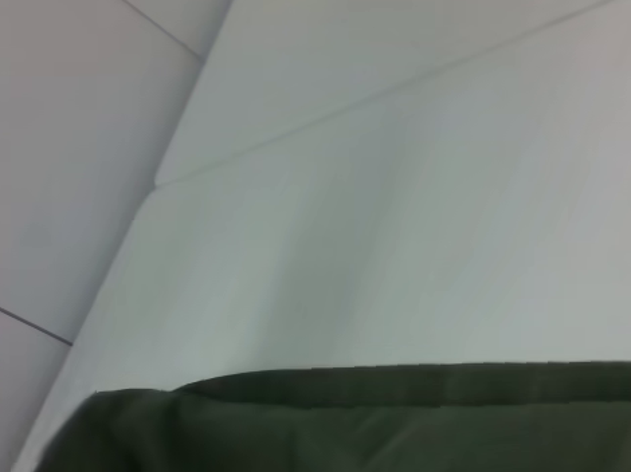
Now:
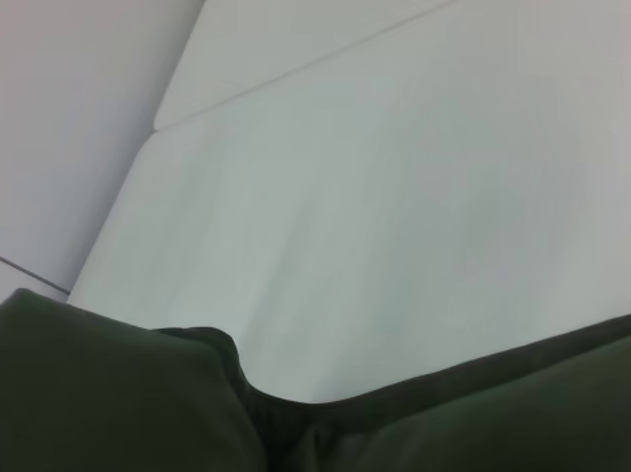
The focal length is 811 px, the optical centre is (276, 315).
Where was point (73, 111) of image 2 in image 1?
[76, 169]
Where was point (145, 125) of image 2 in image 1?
[147, 182]
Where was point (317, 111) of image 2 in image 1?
[310, 172]
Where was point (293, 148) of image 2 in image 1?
[288, 206]
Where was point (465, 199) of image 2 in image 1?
[449, 259]
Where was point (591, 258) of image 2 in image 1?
[566, 317]
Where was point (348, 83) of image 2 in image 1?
[339, 145]
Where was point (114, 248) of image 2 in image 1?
[116, 301]
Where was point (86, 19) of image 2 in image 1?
[89, 81]
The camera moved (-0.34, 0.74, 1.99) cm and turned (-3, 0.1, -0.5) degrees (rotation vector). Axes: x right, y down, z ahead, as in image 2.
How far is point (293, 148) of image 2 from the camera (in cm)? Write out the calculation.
Match in image 1: (288, 206)
Lens distortion: small
Without the rotation = (288, 206) rotated by (3, -0.1, 0.5) degrees = (288, 163)
Disparity in y = 163 − 148 = 15 px
Pixels from centre = 163 − 315 = -152 px
Depth = (focal length × move down − pixels from centre × move ahead) / disparity = (811 × 0.74 − (-152) × 1.99) / 15 = (600.14 − (-302.48)) / 15 = 902.62 / 15 = 60.2 cm
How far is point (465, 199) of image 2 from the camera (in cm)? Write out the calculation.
Match in image 1: (449, 259)
Lens distortion: small
Without the rotation = (449, 259) rotated by (3, -0.1, 0.5) degrees = (449, 218)
Disparity in y = 218 − 199 = 19 px
Pixels from centre = 218 − 315 = -97 px
Depth = (focal length × move down − pixels from centre × move ahead) / disparity = (811 × 0.74 − (-97) × 1.99) / 19 = (600.14 − (-193.03)) / 19 = 793.17 / 19 = 41.7 cm
